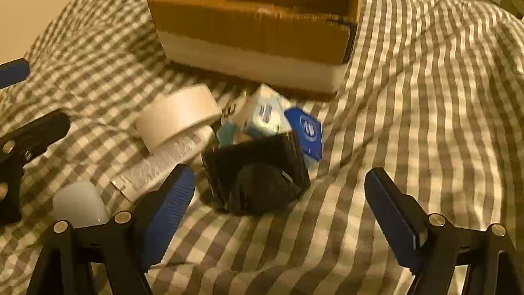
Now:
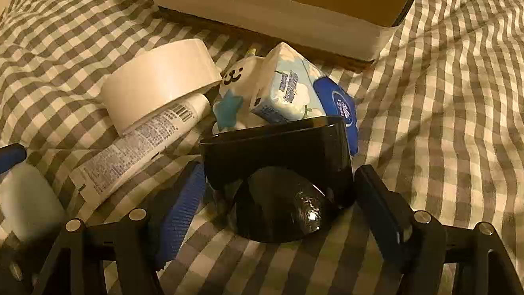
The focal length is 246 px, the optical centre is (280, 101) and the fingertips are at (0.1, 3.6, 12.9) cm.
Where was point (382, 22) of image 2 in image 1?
[333, 62]
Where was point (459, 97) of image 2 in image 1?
[406, 110]
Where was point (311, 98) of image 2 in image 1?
[282, 121]
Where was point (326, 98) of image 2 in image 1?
[294, 121]
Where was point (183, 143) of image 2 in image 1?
[196, 160]
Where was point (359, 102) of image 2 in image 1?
[327, 124]
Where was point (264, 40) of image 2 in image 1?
[252, 84]
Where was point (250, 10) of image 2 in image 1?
[239, 63]
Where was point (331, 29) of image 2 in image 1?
[298, 72]
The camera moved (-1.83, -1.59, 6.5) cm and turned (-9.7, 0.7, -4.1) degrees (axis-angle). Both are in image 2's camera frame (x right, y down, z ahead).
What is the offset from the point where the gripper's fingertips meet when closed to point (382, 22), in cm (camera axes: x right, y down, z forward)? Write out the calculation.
Match in image 1: (333, 62)
Lens distortion: too large to triangulate
Depth by eye ≈ 14.9 cm
Right of the camera ≈ 6.9 cm
Down from the camera ≈ -5.3 cm
From the fingertips = (right, down, depth) - fingertips = (6.9, -5.3, 14.9) - (0.1, 3.6, 12.9) = (6.8, -8.9, 2.0) cm
Between the fingers? no
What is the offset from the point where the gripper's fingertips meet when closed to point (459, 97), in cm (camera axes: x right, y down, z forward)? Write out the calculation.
Match in image 1: (406, 110)
Lens distortion: too large to triangulate
Depth by eye ≈ 15.7 cm
Right of the camera ≈ 14.2 cm
Down from the camera ≈ -0.3 cm
From the fingertips = (right, down, depth) - fingertips = (14.2, -0.3, 15.7) - (0.1, 3.6, 12.9) = (14.1, -3.9, 2.8) cm
Between the fingers? no
